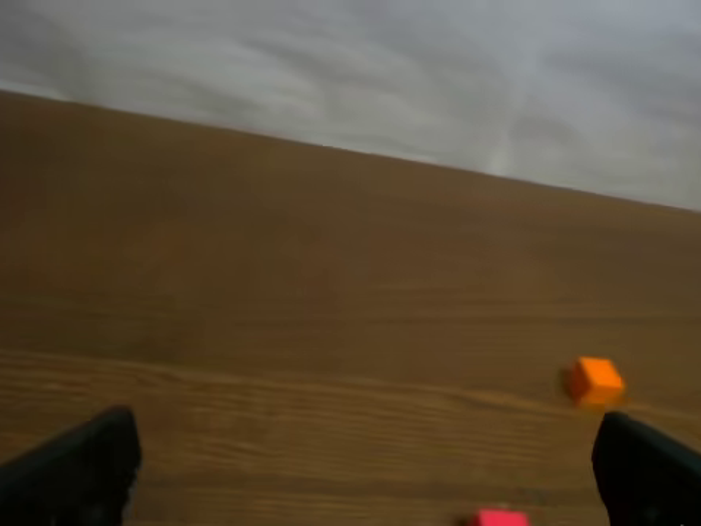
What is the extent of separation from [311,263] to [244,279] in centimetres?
6.4

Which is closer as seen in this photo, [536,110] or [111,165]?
[111,165]

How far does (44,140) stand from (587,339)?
577 millimetres

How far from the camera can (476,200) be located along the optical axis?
59.2 cm

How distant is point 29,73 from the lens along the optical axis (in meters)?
0.572

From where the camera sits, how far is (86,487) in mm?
85

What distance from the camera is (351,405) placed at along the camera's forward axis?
31.7 cm

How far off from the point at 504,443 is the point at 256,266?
0.784 feet

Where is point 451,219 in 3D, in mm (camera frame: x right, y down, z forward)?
(117, -49, 542)

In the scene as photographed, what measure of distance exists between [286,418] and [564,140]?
1.796 ft

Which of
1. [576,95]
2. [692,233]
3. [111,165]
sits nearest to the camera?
[111,165]

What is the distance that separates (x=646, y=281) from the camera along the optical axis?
1.712 feet

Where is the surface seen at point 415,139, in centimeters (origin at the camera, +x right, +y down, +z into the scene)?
(8.8, -16.7, 63.9)

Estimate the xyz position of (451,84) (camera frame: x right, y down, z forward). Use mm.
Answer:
(128, -226, 594)

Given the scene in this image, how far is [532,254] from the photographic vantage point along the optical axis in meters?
0.517

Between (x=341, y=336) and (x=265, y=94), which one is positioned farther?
(x=265, y=94)

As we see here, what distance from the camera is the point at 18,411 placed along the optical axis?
27.1 cm

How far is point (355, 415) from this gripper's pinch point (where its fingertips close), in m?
0.224

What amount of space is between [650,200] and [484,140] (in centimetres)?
28.9

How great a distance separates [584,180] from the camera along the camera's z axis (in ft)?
2.232

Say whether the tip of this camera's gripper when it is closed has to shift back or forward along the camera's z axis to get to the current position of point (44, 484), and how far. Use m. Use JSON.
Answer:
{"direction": "back", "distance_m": 0.022}

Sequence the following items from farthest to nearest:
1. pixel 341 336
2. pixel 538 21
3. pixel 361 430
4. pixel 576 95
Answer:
pixel 576 95 → pixel 538 21 → pixel 341 336 → pixel 361 430

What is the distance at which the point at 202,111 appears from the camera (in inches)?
23.93

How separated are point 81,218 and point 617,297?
52.0 cm

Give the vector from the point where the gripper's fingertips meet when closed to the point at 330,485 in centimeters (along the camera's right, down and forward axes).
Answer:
(-1.3, 9.1, 17.2)

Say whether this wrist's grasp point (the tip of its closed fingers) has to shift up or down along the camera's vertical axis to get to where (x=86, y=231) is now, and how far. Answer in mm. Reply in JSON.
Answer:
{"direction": "up", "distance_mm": 63}

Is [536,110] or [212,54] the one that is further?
[536,110]
